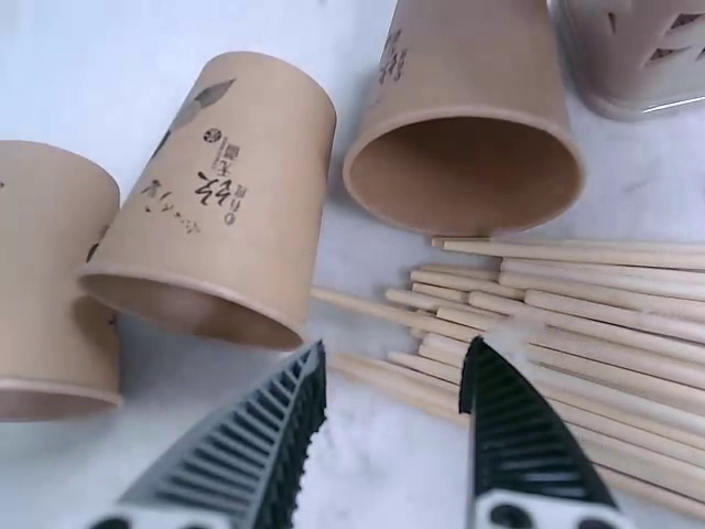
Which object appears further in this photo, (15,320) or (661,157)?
(661,157)

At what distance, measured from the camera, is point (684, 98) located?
18.9 cm

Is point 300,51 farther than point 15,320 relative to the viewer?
Yes

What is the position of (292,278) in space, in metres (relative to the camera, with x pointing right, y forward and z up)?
(-0.018, 0.147, -0.004)

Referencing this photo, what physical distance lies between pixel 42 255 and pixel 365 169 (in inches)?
4.27

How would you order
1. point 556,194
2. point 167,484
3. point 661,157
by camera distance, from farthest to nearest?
point 661,157, point 556,194, point 167,484

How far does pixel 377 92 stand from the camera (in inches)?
6.11

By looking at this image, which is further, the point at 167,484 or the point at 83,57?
the point at 83,57

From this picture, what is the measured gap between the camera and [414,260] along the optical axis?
0.634 feet

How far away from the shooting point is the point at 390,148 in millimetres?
193

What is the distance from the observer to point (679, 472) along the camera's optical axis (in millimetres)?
158

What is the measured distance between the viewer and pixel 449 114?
130mm

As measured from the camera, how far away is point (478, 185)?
19.4 cm

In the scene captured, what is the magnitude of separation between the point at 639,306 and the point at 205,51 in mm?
213

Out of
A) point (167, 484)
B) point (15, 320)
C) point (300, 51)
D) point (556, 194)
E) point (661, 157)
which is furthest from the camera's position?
point (300, 51)

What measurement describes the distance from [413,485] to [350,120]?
0.478 ft

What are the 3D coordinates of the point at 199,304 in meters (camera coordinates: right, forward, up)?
(-0.060, 0.196, -0.016)

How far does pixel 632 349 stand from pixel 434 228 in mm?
79

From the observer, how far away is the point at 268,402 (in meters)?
0.101

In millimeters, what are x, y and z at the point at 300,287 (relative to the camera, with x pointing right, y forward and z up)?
(-16, 151, -7)

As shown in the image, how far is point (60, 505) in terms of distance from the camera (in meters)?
0.189

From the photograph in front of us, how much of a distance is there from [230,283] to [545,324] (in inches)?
4.24

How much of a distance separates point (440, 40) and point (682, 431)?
145mm
